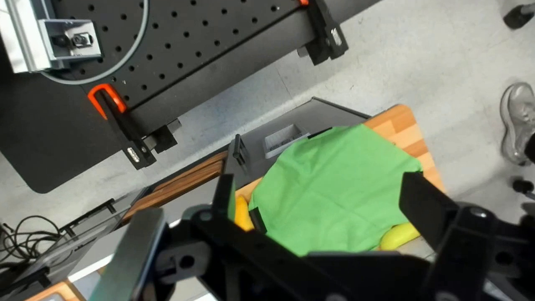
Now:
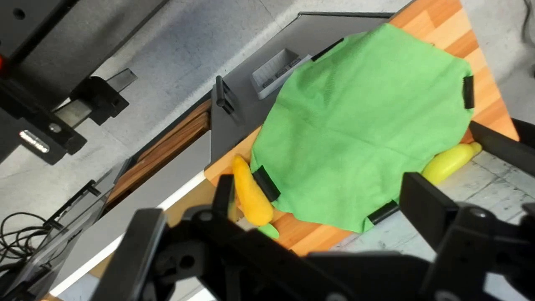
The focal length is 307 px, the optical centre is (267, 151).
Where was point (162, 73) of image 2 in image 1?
[193, 122]
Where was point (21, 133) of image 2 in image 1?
[123, 150]
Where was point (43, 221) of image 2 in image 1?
[56, 228]
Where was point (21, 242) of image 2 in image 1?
[29, 244]
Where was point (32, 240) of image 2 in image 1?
[40, 244]
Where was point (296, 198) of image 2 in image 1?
[279, 238]
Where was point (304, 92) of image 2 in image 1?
[297, 158]
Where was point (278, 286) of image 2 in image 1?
on the gripper
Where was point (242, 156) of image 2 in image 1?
[244, 197]
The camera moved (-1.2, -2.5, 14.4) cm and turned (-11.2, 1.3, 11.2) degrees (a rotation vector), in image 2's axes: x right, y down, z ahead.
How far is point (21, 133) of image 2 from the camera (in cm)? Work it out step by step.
In image 1: (123, 150)
Lens distortion: small
Corrected for the turn = (123, 150) rotated by (11.2, -1.3, -11.2) degrees = (109, 119)
Parallax in x = 109 - 21 = 88 px
Pixels from centre = 109 - 267 = -158 px
Depth = (focal length · move right - pixels from centre · move ahead) / parallax = (307 · (-1.2) - (-158) · 14.4) / 88 = (-368.4 - (-2275.2)) / 88 = 1906.8 / 88 = 21.7 cm
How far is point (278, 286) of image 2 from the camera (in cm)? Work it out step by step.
In image 1: it moves with the camera, so can't triangulate
Estimated depth ≈ 7.5 cm
